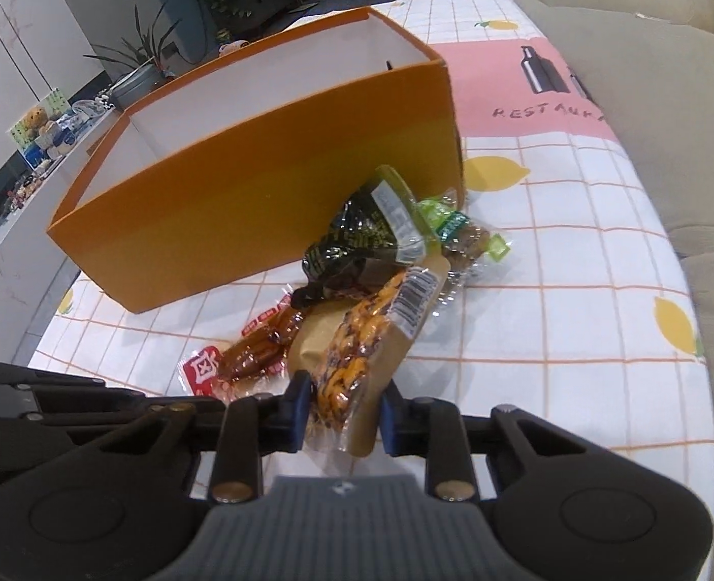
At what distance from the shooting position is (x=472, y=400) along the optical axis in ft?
0.603

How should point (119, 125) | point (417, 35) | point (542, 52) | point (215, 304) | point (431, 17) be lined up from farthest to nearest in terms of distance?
1. point (431, 17)
2. point (417, 35)
3. point (542, 52)
4. point (119, 125)
5. point (215, 304)

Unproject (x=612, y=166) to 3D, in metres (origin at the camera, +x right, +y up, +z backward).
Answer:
(0.209, 0.101, -0.249)

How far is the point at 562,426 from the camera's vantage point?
0.162 m

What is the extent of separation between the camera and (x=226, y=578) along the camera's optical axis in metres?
0.036

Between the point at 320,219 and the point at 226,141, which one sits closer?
the point at 226,141

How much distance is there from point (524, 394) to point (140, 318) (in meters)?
0.294

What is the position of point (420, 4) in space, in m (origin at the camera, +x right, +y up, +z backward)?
(0.148, 0.641, -0.671)

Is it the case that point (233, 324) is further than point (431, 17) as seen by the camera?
No

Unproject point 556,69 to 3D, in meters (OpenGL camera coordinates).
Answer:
(0.245, 0.267, -0.359)

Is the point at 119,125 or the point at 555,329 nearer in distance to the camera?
the point at 555,329

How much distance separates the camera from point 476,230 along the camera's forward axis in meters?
0.206

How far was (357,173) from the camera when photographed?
224 mm

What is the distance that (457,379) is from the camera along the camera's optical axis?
0.193 m

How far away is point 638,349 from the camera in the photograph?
16.8 cm

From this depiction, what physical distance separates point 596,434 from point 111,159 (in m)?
0.439

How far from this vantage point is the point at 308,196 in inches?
9.11

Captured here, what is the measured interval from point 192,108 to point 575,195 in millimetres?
379

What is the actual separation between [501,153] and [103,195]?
30.2 cm

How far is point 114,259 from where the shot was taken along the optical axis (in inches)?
9.41

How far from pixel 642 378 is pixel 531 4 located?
85.3 cm

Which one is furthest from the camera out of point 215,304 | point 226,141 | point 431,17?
point 431,17

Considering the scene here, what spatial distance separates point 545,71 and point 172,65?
2552mm
